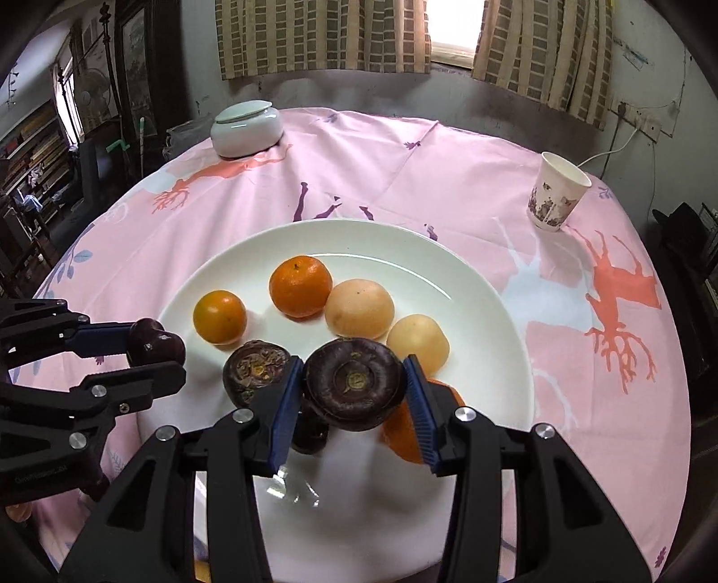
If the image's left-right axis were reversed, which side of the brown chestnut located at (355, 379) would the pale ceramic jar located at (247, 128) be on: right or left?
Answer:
right
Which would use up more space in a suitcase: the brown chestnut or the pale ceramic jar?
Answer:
the pale ceramic jar
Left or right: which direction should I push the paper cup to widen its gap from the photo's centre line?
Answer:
right
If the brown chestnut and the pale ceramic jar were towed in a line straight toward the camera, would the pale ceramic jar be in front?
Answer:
no
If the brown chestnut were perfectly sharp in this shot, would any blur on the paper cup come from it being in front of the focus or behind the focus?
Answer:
behind the focus
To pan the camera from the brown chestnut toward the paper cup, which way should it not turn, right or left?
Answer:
left
